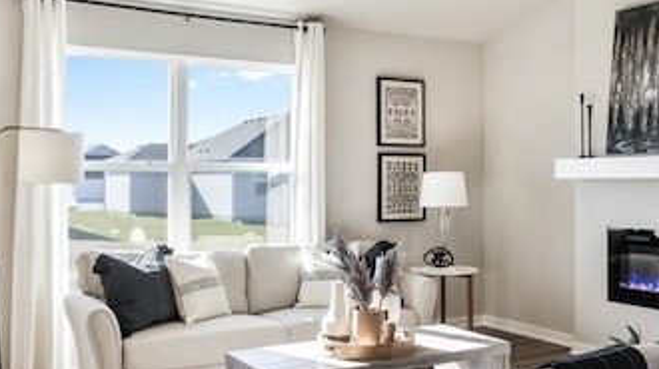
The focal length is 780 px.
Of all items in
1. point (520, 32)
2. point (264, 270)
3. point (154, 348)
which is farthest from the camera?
point (520, 32)

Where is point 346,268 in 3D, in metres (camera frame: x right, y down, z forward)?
(0.08, 0.37, 3.41)

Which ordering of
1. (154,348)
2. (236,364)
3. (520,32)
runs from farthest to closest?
(520,32), (154,348), (236,364)

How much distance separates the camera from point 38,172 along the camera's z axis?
4470 millimetres

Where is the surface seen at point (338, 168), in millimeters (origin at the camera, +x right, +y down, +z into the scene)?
(80, -124, 6247)

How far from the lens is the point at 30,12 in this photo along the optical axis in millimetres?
4974

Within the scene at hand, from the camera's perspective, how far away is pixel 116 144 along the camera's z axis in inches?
217

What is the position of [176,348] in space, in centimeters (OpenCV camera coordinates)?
(-84, 92, 440)

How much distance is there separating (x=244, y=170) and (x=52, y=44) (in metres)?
1.58

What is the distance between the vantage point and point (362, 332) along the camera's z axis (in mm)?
3539

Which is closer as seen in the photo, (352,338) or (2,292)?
(352,338)

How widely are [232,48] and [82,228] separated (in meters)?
1.66

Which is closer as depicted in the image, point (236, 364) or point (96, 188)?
point (236, 364)

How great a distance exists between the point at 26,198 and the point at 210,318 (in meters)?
1.32

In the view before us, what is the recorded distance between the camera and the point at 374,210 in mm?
6372

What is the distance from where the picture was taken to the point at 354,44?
6309 millimetres

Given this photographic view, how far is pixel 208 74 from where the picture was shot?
19.2 ft

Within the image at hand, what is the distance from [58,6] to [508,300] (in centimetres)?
411

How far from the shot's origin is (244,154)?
19.6ft

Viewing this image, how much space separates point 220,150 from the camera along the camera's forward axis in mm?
5887

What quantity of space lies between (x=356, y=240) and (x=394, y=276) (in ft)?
8.91

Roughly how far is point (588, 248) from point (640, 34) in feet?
4.99

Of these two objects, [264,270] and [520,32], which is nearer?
[264,270]
